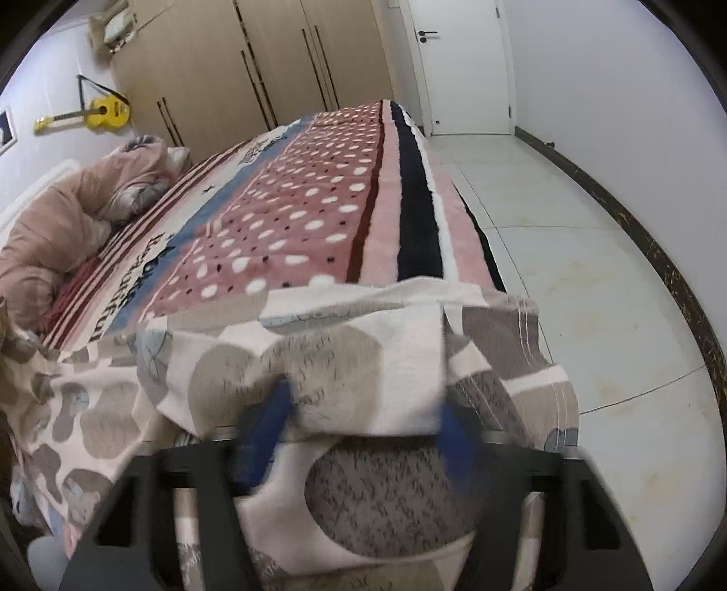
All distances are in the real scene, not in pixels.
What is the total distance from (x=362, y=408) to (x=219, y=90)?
2.251 m

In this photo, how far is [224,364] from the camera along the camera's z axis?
0.417 feet

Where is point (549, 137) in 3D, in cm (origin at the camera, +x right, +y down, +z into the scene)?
(143.5, -128.1, 141.0)

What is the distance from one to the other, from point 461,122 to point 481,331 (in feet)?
8.676

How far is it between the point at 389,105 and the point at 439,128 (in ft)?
5.593

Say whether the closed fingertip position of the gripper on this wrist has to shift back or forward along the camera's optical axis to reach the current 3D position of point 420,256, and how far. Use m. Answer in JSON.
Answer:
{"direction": "forward", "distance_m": 0.084}

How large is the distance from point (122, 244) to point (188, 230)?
16.97 inches

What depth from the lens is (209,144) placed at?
5.514 feet

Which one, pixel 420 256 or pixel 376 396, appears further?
pixel 420 256

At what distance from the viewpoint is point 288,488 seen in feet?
0.355

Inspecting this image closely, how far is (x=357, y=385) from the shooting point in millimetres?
118

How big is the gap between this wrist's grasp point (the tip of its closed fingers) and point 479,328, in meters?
0.081

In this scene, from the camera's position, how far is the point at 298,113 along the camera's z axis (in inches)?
61.35

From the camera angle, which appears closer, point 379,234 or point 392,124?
point 379,234

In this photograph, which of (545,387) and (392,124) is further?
(392,124)

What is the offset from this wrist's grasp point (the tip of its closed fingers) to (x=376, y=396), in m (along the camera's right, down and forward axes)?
(0.007, 0.000, -0.015)

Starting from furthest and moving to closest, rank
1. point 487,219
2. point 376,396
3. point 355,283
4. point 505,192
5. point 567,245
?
point 505,192 → point 487,219 → point 567,245 → point 355,283 → point 376,396

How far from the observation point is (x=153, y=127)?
4.903 feet

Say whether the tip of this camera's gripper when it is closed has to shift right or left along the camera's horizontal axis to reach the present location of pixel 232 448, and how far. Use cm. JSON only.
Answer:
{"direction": "left", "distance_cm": 3.7}

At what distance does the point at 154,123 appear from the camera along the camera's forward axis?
1468 mm

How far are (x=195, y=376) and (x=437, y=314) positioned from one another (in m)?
0.126

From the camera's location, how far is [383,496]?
0.101 metres

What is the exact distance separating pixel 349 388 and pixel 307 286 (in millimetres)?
108

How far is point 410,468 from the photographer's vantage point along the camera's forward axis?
4.21 inches

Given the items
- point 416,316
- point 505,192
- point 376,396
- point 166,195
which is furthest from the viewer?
point 505,192

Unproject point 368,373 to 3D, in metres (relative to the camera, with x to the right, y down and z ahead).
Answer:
(0.005, 0.028, 0.120)

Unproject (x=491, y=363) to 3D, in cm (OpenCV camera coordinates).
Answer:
(7.5, 3.0, 14.1)
